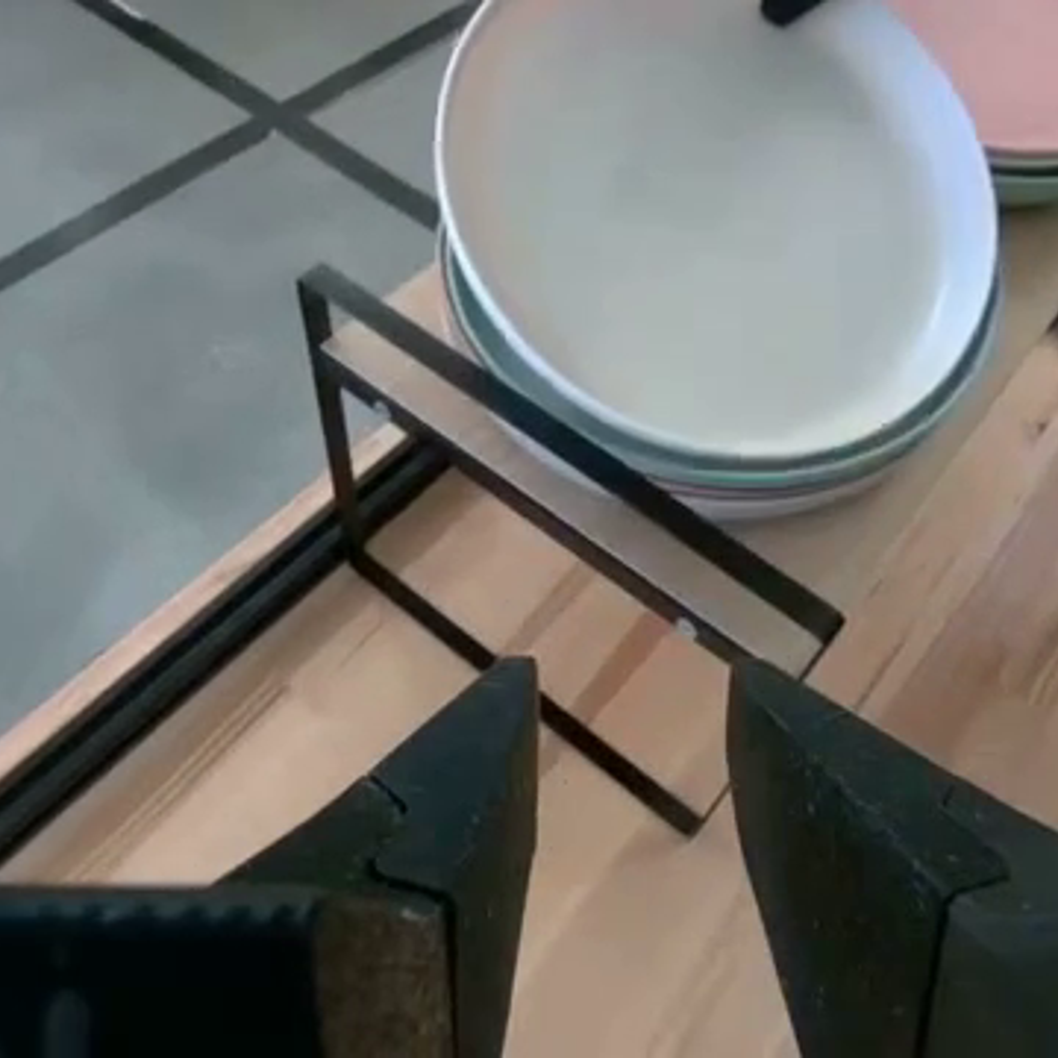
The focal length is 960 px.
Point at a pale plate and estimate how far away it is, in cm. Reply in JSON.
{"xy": [718, 204], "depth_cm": 34.6}
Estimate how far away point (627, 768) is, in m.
0.415
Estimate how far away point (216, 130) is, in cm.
199.9
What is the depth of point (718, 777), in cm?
41.7
